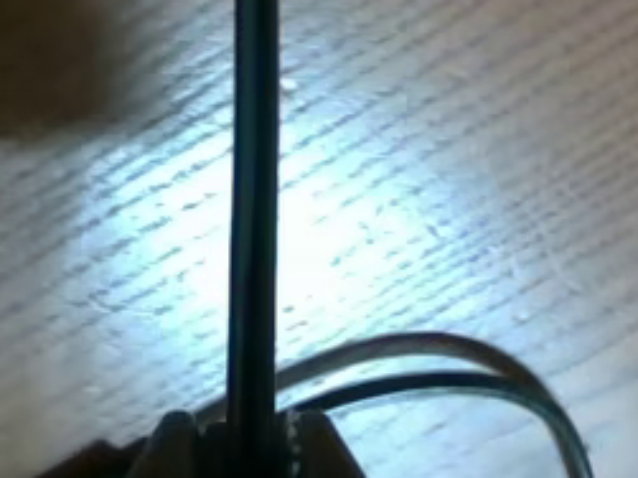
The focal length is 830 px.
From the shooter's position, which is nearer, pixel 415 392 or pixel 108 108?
pixel 108 108

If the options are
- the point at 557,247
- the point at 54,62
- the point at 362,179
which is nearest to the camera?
the point at 54,62

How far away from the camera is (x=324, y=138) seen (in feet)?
0.439

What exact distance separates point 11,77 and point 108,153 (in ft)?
0.060

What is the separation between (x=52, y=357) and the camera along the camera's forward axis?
138 mm

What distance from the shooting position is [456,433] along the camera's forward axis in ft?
0.582

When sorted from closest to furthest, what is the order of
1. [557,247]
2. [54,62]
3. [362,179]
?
[54,62] < [362,179] < [557,247]

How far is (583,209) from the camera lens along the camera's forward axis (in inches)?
6.23

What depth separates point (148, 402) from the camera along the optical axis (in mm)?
149

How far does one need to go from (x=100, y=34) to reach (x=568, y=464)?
0.141 metres

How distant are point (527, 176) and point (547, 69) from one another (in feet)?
0.065

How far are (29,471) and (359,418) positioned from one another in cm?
6.3

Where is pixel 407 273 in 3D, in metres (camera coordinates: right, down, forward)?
(0.016, 0.006, 0.153)

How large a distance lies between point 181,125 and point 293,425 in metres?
0.054

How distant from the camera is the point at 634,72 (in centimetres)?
14.7

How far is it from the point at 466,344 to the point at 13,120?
9.6 centimetres

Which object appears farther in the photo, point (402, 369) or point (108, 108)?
point (402, 369)

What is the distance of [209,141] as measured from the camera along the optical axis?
0.419ft

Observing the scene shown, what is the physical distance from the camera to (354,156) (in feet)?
0.451

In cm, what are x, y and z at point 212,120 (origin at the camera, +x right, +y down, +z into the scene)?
(-1.7, -1.8, 12.6)

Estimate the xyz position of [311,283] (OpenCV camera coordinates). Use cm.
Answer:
(-0.2, 0.8, 14.7)

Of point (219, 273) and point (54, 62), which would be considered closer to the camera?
point (54, 62)

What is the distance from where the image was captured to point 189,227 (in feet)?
0.440
